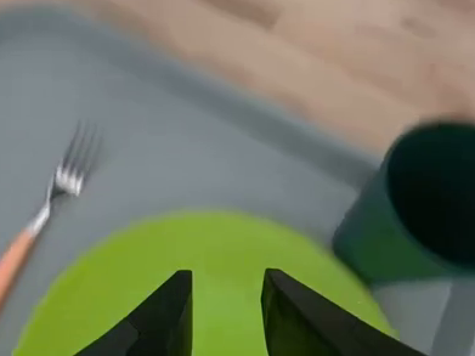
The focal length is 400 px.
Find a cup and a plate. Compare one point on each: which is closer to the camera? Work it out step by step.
Cup: at (452, 199), depth: about 22.5 cm
Plate: at (113, 290), depth: about 25.5 cm
Depths: 22.5 < 25.5
Answer: cup
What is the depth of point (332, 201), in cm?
30.0
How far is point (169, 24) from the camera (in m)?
0.36
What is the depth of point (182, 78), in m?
0.32
